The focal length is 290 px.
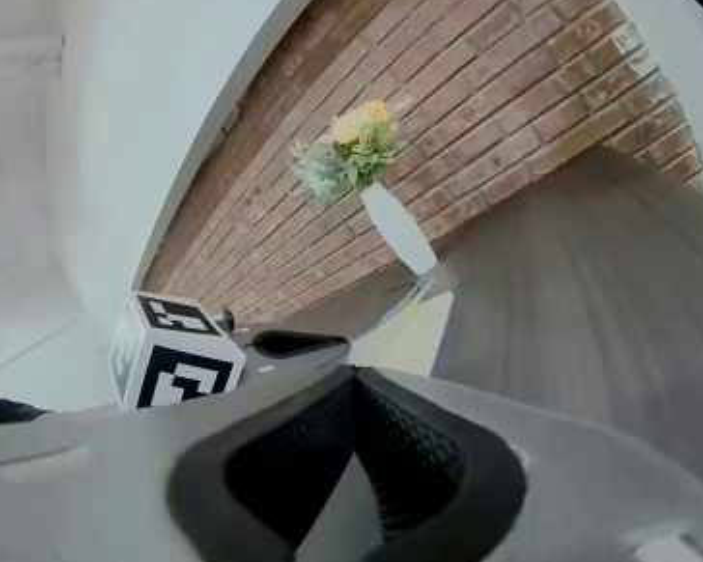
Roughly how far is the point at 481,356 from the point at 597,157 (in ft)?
1.486

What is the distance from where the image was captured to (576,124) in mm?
451

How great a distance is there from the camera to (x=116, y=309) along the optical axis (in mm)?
2242

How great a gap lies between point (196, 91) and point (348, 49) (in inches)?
18.09

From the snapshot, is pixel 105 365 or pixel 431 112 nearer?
pixel 431 112

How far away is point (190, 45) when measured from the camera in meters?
0.596

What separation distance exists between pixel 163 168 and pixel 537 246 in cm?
116.0

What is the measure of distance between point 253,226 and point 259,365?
894mm

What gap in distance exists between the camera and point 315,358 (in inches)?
10.04

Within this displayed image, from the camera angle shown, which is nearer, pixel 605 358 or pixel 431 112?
pixel 605 358

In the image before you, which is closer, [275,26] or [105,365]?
[275,26]

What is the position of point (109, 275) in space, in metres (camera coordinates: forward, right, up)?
(1.888, -1.845, -0.023)

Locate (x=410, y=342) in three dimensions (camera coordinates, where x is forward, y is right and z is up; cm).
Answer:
(39.8, 8.0, -8.5)

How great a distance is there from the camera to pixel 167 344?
157 mm

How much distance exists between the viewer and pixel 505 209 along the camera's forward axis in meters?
0.556

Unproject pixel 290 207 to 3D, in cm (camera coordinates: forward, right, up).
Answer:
(90.1, -19.6, 23.1)

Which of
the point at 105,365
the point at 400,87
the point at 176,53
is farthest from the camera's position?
the point at 105,365

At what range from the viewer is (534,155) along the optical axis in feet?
1.723

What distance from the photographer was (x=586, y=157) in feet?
1.458

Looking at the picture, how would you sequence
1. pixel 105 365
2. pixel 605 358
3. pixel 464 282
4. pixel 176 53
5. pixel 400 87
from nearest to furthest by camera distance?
1. pixel 605 358
2. pixel 464 282
3. pixel 400 87
4. pixel 176 53
5. pixel 105 365

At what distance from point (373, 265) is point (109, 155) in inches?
53.92

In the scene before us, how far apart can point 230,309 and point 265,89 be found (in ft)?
3.427

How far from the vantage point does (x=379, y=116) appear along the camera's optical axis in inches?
17.32
